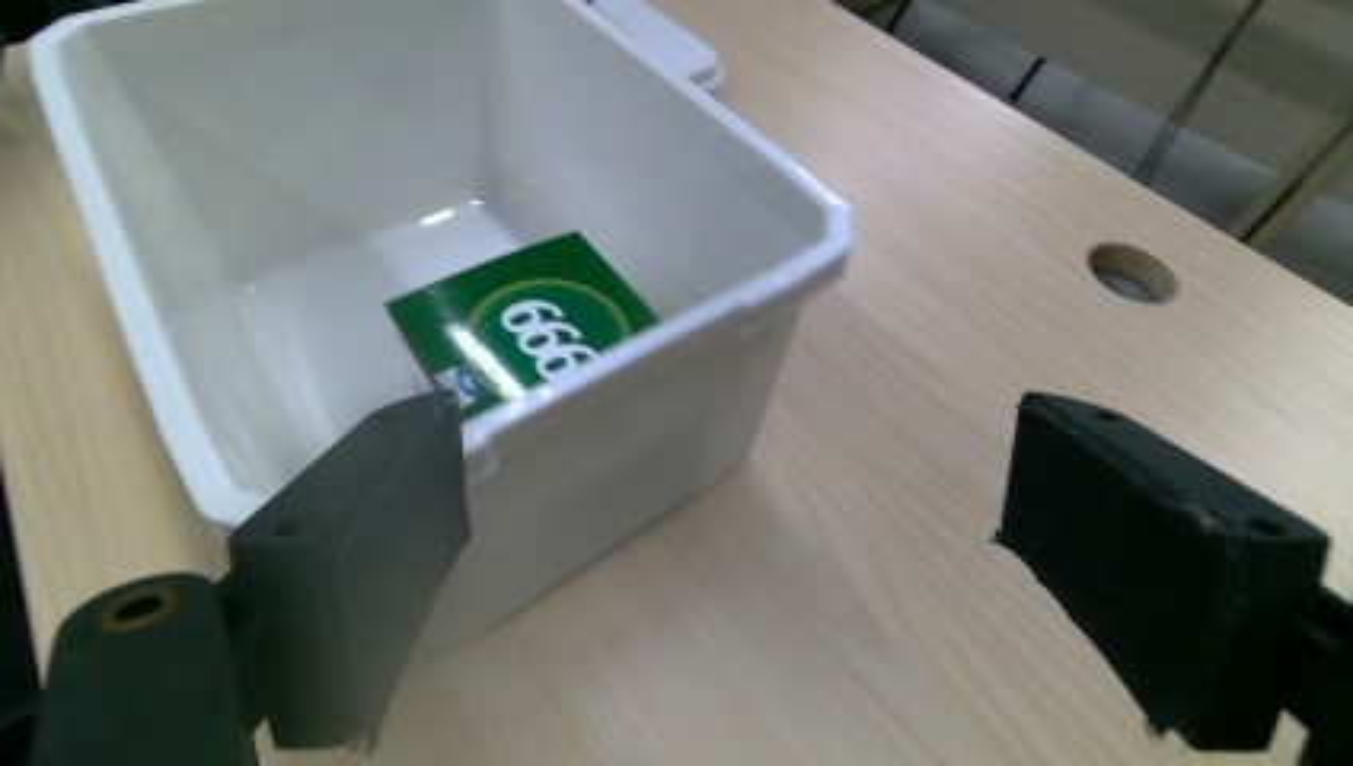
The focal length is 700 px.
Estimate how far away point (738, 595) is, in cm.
25.6
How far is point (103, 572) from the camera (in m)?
0.248
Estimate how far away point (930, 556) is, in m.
0.269
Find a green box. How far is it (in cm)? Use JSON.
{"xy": [505, 327], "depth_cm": 22.5}
